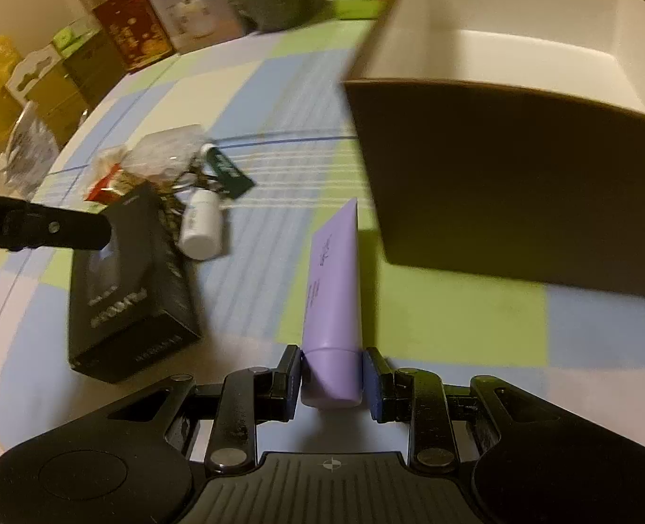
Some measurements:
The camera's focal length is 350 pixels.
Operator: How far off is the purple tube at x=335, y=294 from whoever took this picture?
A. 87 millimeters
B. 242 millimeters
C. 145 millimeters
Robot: C. 145 millimeters
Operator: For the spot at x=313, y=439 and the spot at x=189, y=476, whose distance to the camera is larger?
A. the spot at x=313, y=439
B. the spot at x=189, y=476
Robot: A. the spot at x=313, y=439
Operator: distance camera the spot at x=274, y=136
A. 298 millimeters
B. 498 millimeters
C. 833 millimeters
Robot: A. 298 millimeters
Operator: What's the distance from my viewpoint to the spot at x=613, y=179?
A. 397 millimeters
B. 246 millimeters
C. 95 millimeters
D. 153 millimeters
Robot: C. 95 millimeters
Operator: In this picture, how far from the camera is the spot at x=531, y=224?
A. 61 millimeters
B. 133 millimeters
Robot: B. 133 millimeters
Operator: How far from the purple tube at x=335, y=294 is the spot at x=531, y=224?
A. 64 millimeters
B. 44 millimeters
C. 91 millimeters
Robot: C. 91 millimeters
